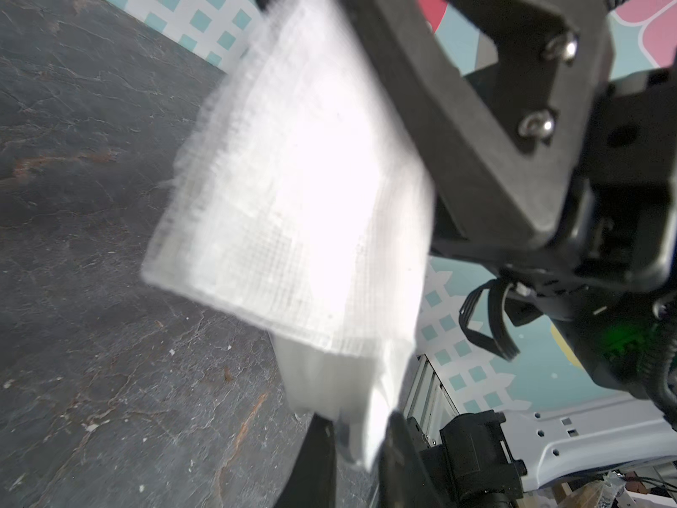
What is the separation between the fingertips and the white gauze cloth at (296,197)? 0.071 m.
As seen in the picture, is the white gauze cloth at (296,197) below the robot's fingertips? No.
